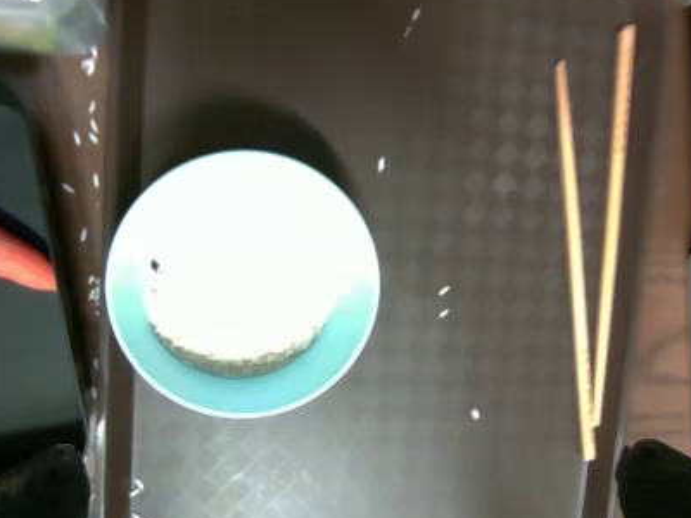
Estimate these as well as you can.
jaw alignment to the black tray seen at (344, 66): 1 centimeter to the left, then 4 centimeters up.
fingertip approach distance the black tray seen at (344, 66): 24 centimeters.
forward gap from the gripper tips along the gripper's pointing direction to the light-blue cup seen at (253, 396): 15 centimeters.
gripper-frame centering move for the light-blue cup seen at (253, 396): You'd move 5 centimeters to the left and 10 centimeters down.
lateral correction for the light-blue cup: 5 centimeters to the left.
